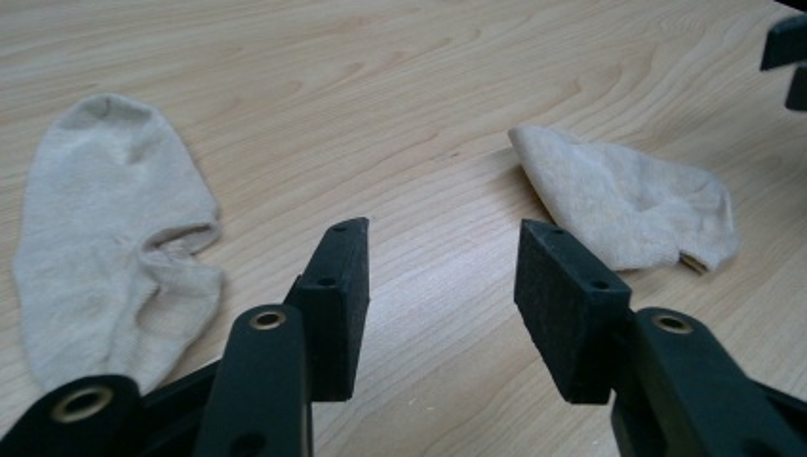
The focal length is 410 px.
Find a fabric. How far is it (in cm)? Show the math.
Position in the image: (118, 292)
Edges: (19, 243), (208, 243)
Apparent size = 208 - 19 = 189 px
Physical size ≈ 8.2 cm
Distance from the camera = focal length * physical size / apparent size = 410 * 8.2 / 189 = 17.8 cm
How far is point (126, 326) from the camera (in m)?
0.156
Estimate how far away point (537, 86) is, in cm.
30.4
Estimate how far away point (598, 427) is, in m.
0.156
